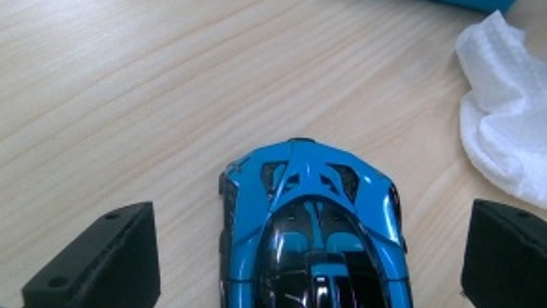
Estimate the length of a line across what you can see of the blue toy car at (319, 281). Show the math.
Real size ≈ 6.3 cm
Endpoints: (221, 283), (408, 280)
Size in the image = √((408 - 221)² + (283 - 280)²) = 187 px
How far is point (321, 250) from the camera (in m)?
0.136
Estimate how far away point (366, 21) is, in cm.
23.2
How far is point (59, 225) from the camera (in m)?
0.157
